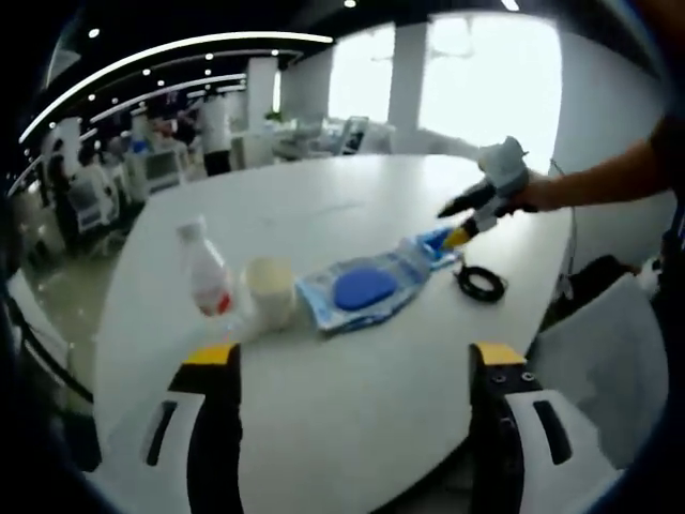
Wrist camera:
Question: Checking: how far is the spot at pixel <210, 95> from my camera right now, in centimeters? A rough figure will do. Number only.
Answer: 177

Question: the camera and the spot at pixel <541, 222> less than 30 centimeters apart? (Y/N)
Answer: N

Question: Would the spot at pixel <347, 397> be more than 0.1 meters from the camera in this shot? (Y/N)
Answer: Y

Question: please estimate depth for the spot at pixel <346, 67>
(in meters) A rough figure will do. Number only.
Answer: 3.14

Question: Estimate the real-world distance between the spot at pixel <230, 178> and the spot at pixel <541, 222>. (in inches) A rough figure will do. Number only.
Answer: 54

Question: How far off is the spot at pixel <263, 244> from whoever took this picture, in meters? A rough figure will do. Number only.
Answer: 0.46

